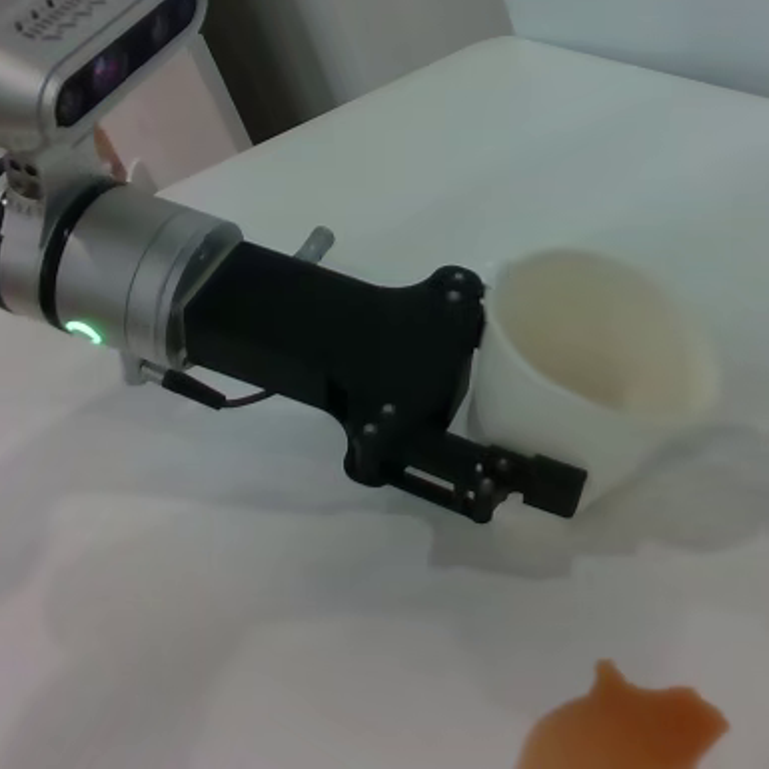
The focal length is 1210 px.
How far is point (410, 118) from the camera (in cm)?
84.1
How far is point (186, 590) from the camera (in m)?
0.46
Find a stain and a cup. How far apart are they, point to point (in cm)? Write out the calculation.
Stain: at (622, 728), depth ≈ 35.7 cm
Cup: at (596, 374), depth ≈ 42.8 cm
Offset across the image ≈ 9.9 cm
Depth offset = 42.8 − 35.7 = 7.1 cm
Total distance = √(offset across the image² + depth offset²) = √(9.9² + 7.1²) = 12.2 cm
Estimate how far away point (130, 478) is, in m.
0.54
